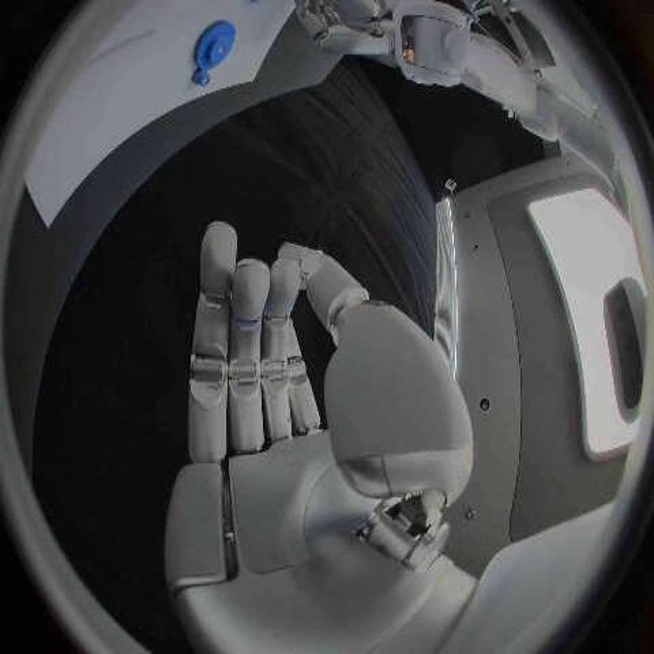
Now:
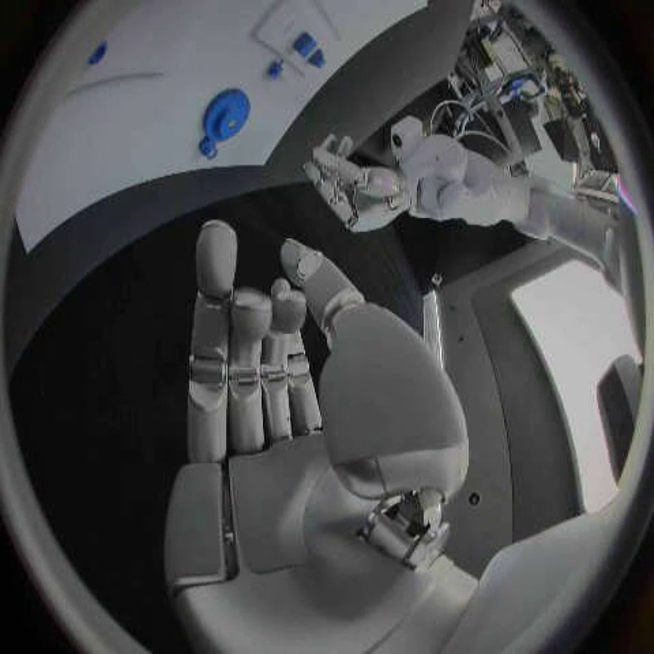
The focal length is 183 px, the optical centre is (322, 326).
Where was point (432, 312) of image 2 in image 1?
[446, 217]
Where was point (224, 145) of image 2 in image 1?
[215, 70]
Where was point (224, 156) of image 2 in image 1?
[216, 80]
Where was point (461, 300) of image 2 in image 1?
[476, 207]
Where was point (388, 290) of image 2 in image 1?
[398, 194]
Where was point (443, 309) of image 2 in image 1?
[457, 217]
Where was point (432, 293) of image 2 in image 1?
[445, 199]
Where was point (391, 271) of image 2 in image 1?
[400, 175]
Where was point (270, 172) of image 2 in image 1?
[261, 86]
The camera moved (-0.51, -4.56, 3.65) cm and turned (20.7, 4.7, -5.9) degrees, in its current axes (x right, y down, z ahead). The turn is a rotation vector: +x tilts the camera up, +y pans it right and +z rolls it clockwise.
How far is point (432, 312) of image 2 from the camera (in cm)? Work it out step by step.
Same point in image 1: (446, 217)
Lens distortion: too large to triangulate
Depth by eye ≈ 246.7 cm
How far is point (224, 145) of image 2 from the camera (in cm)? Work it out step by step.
Same point in image 1: (215, 70)
Lens distortion: too large to triangulate
Depth by eye ≈ 19.1 cm
